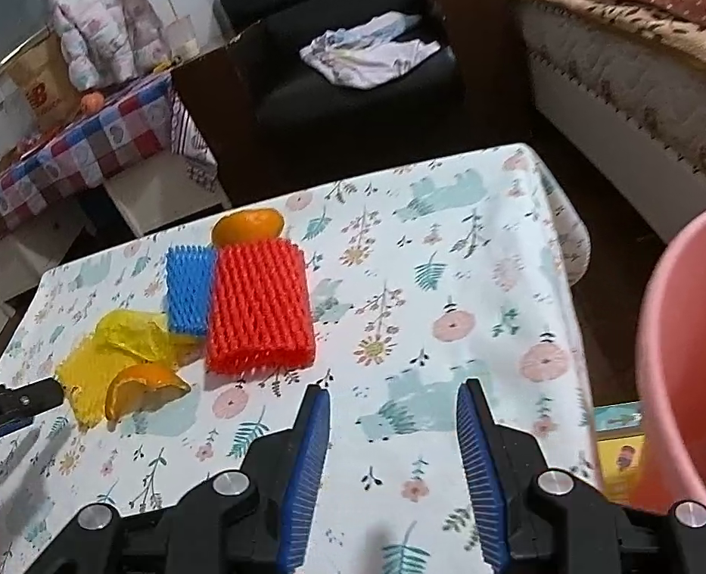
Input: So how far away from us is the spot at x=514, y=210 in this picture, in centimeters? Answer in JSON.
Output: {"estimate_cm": 27.4}
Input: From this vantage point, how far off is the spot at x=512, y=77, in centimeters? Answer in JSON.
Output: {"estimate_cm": 109.7}
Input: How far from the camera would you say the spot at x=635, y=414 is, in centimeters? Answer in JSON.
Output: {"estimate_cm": 34.4}
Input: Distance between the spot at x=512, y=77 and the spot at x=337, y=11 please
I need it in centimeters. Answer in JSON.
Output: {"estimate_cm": 65.3}
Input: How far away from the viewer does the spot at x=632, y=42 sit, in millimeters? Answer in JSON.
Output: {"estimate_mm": 566}
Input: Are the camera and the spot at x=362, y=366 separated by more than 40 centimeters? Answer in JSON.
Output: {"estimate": false}
